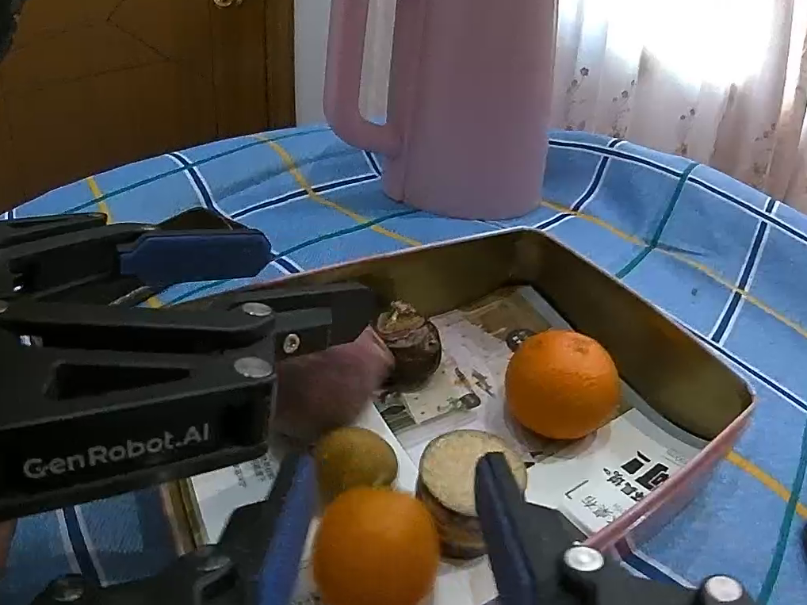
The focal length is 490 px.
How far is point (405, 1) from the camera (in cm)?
28.7
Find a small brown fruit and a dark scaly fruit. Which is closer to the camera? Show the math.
Small brown fruit: at (357, 457), depth: about 15.4 cm
Dark scaly fruit: at (408, 343), depth: about 20.2 cm
Depths: 15.4 < 20.2
Answer: small brown fruit
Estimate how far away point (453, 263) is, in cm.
23.4
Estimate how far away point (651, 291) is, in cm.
28.6
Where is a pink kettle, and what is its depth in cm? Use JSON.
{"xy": [449, 79], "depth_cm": 30.7}
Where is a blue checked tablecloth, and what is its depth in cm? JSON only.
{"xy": [782, 348], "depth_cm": 24.1}
